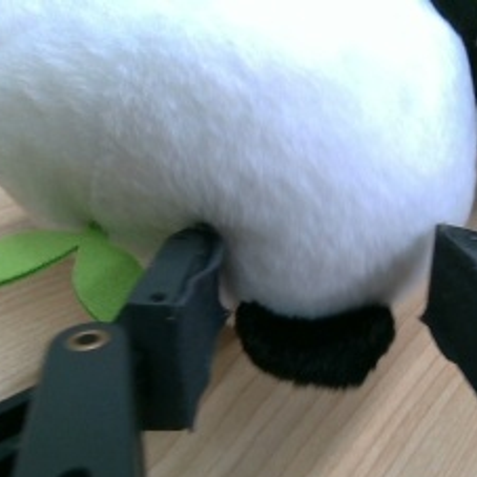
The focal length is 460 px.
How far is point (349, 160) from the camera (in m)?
0.100
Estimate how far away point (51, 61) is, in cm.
10.0
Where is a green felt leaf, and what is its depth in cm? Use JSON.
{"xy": [24, 253], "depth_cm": 15.2}
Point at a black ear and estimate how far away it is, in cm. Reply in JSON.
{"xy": [324, 351], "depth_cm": 10.6}
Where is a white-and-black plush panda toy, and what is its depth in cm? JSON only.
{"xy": [272, 120], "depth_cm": 9.5}
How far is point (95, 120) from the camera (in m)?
0.101
